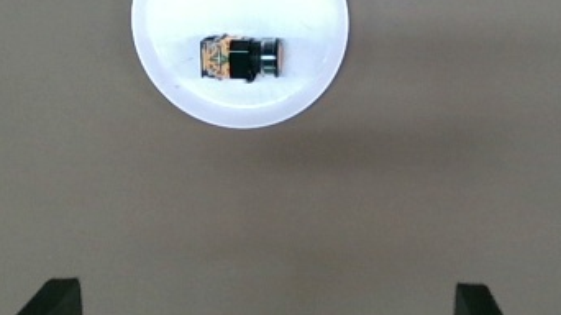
how much do we shift the wrist sideways to center the fingers on the switch @ (241,59)
Answer:
4.8 cm left.
What's the remaining forward stroke to the switch @ (241,59)?
Answer:
37.8 cm.
